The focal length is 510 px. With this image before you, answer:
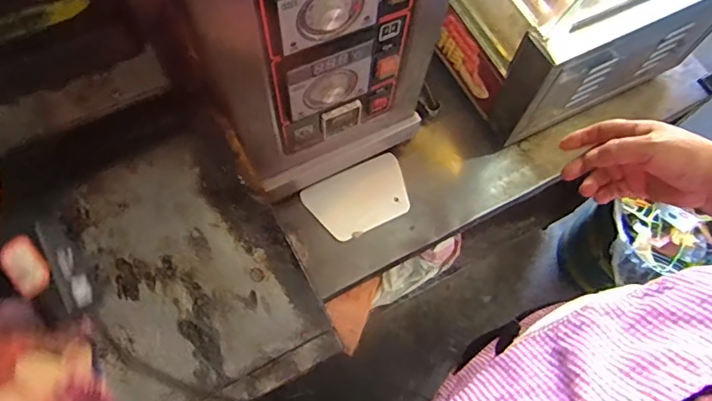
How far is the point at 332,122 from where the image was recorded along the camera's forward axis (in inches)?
23.51

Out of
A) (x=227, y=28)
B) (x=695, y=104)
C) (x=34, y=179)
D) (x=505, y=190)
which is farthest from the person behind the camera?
(x=695, y=104)

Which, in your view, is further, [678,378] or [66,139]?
[66,139]

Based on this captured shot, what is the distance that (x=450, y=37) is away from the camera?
0.758m

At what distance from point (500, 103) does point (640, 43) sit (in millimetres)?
187

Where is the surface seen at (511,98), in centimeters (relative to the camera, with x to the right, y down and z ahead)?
(20.7, -13.5, 67.8)

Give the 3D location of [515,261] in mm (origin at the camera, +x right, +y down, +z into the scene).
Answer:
(452, 172, 1446)

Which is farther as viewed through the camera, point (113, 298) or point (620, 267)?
point (620, 267)

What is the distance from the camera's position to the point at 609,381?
0.873ft

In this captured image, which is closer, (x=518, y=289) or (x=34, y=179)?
(x=34, y=179)

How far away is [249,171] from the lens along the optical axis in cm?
48.6

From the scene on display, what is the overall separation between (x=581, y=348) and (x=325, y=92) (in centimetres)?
34.3

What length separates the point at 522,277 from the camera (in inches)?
56.90

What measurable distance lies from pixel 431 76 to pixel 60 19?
0.523 metres

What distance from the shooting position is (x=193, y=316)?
16.68 inches

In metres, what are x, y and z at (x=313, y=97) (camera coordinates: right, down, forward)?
(-0.044, -0.106, 0.526)

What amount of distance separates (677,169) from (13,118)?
23.71 inches

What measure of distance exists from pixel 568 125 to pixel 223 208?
557 millimetres

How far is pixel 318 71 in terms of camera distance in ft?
1.608

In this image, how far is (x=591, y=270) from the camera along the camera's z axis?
4.489 ft

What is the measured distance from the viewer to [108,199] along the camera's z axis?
1.524 ft

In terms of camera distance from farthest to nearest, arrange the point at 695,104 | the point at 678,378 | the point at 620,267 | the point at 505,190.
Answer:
the point at 620,267, the point at 695,104, the point at 505,190, the point at 678,378

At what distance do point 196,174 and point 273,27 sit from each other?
154mm
